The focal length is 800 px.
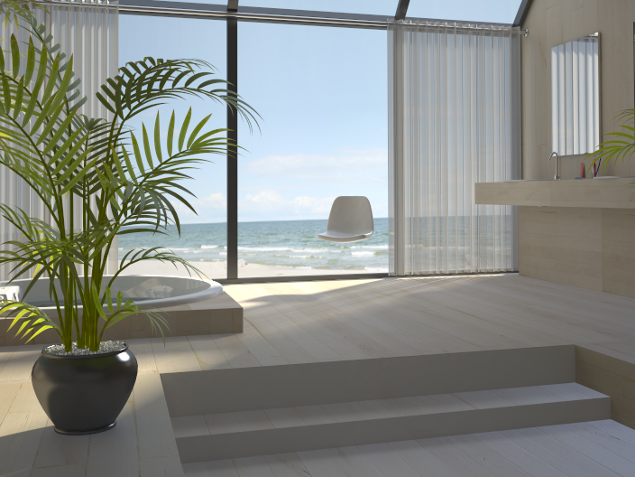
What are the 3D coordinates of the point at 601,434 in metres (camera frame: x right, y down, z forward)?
(1.12, 0.77, 3.16)

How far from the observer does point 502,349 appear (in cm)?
354

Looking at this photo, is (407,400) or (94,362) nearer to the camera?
(94,362)

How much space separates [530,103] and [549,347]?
3501mm

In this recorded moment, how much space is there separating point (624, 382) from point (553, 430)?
1.18 ft

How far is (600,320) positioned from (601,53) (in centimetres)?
225

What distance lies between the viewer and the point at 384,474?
278cm

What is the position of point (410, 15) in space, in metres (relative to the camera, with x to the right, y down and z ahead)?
(1.96, -4.69, 16.48)

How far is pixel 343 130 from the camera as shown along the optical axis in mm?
16620

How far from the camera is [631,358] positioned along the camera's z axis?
3304 mm

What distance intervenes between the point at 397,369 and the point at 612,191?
2.05m

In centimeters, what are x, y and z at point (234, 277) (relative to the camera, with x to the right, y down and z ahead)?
(-63, 30, 625)

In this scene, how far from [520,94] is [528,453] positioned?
4.42 metres

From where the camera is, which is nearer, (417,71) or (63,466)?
(63,466)

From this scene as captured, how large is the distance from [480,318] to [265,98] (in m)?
12.7

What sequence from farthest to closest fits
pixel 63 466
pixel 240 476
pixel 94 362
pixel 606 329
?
pixel 606 329, pixel 240 476, pixel 94 362, pixel 63 466

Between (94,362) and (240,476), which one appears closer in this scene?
(94,362)

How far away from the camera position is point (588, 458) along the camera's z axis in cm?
289

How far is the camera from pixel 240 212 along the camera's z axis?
16.5 m

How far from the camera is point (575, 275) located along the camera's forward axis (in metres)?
5.79

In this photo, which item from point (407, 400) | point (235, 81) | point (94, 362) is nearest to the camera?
point (94, 362)

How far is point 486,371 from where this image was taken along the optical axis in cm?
351

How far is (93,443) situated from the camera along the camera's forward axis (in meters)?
2.32
